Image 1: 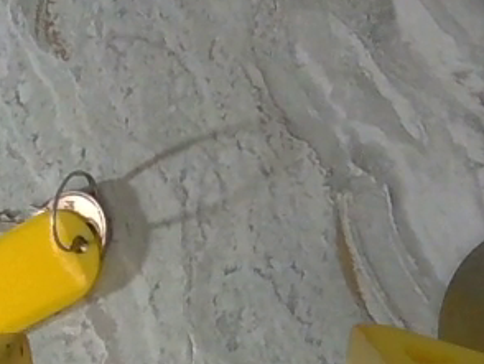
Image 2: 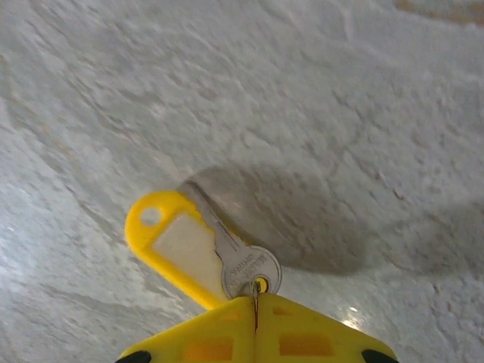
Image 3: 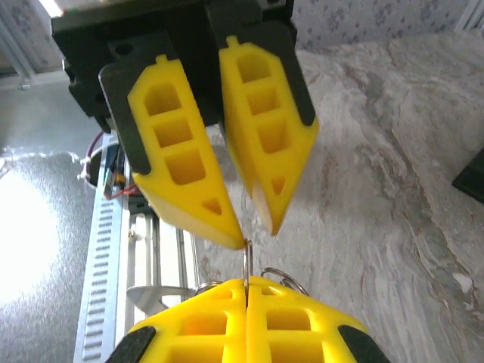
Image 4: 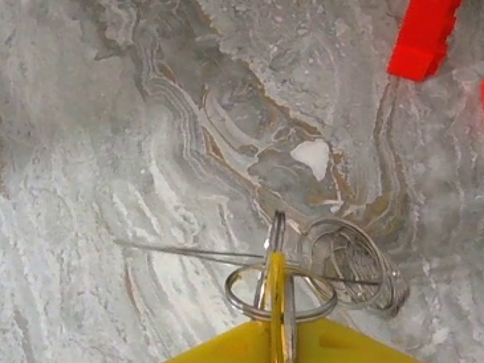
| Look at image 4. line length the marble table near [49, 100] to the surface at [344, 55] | 165 millimeters |
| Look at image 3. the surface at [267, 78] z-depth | 101 millimeters |
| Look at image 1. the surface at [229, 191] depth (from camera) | 143 millimeters |
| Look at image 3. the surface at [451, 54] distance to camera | 615 millimeters |
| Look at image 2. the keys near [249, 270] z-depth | 104 millimeters |
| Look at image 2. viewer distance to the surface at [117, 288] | 123 millimeters |
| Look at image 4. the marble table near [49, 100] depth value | 293 millimeters |
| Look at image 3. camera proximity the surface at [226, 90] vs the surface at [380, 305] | the surface at [226, 90] |
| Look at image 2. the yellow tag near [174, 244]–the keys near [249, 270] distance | 24 millimeters |
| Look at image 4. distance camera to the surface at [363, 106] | 268 millimeters |
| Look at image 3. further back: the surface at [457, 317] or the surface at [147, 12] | the surface at [457, 317] |
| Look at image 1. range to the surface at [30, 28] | 158 millimeters |
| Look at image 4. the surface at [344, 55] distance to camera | 275 millimeters |
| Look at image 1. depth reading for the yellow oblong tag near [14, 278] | 148 millimeters |
